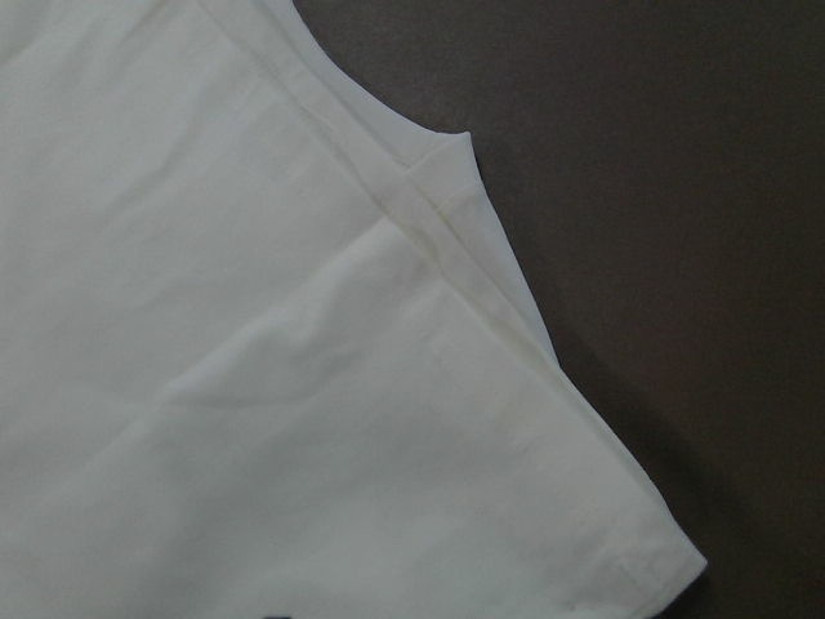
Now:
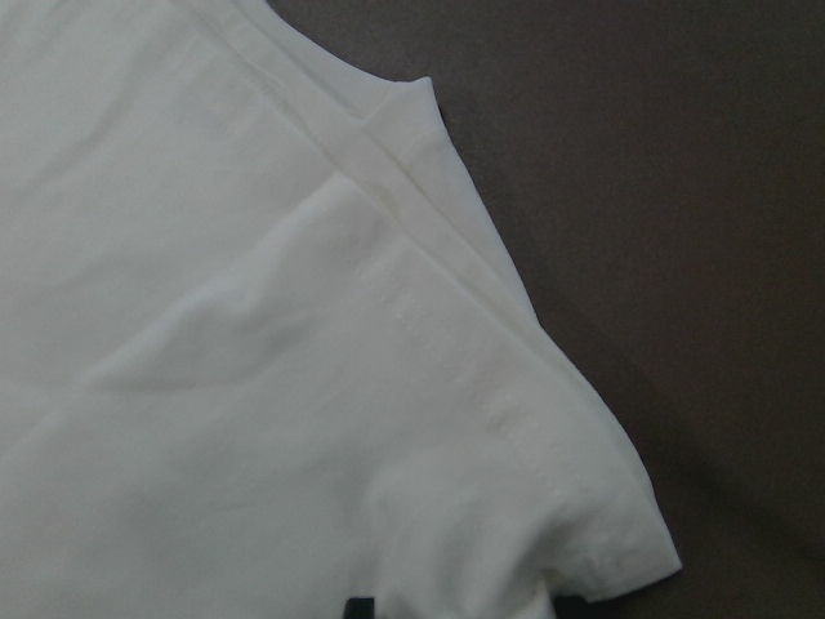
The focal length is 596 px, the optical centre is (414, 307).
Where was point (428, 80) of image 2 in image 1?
[468, 135]
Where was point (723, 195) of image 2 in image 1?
[729, 257]
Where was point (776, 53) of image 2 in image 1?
[787, 123]
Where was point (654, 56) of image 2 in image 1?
[674, 119]
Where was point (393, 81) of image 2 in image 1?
[436, 133]
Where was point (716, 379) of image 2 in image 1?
[710, 424]
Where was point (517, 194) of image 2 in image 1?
[544, 245]
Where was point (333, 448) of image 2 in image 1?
[378, 464]
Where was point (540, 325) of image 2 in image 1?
[560, 367]
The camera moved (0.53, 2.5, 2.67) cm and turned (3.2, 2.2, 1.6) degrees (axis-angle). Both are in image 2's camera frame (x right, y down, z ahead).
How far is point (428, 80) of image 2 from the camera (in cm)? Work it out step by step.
In image 1: (468, 135)
Lens distortion: small
Corrected for the turn = (468, 135) rotated by (-3.2, -2.2, -1.6) degrees = (440, 170)
Disparity in y = 170 − 80 = 90 px
Pixels from centre = 170 − 307 = -137 px
Depth = (focal length × move down − pixels from centre × move ahead) / disparity = (596 × 2.5 − (-137) × 2.67) / 90 = (1490 − (-365.79)) / 90 = 1855.79 / 90 = 20.6 cm
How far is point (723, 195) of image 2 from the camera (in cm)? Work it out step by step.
In image 1: (729, 257)
Lens distortion: small
Corrected for the turn = (729, 257) rotated by (-3.2, -2.2, -1.6) degrees = (698, 283)
Disparity in y = 283 − 195 = 88 px
Pixels from centre = 283 − 307 = -24 px
Depth = (focal length × move down − pixels from centre × move ahead) / disparity = (596 × 2.5 − (-24) × 2.67) / 88 = (1490 − (-64.08)) / 88 = 1554.08 / 88 = 17.7 cm
